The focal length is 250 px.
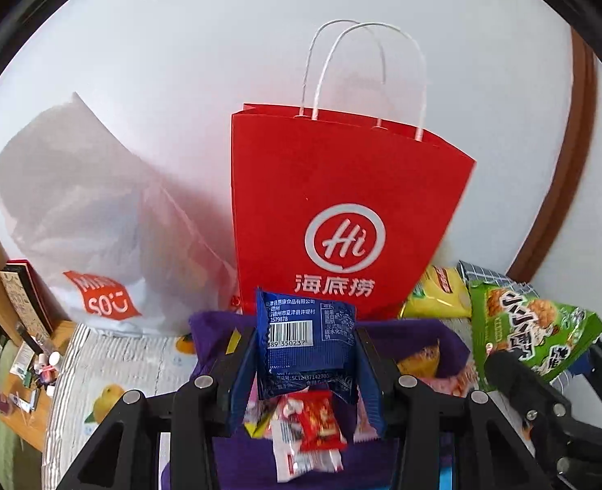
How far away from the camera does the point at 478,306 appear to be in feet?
0.37

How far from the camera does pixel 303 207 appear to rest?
228 millimetres

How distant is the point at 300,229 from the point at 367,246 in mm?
73

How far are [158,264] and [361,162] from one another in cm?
21.2

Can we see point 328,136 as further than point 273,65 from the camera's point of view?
No

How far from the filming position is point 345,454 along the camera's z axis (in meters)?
0.19

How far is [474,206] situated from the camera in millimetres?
395

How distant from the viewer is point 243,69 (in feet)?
0.81

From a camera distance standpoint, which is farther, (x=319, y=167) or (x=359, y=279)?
(x=359, y=279)

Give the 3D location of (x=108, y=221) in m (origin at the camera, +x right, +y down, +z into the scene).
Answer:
(-0.163, -0.025, 0.167)

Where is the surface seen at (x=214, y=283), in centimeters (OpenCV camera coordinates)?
(-11.1, 4.8, 30.7)

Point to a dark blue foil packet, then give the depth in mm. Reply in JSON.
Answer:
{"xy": [307, 346], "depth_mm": 100}

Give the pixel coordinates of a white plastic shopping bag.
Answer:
(85, 231)

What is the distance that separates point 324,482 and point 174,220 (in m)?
0.32

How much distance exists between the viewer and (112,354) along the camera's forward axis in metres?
0.25

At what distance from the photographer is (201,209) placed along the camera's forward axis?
0.35m

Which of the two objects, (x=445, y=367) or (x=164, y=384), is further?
(x=445, y=367)

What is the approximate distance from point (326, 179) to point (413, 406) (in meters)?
0.19

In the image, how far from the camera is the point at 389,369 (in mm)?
78
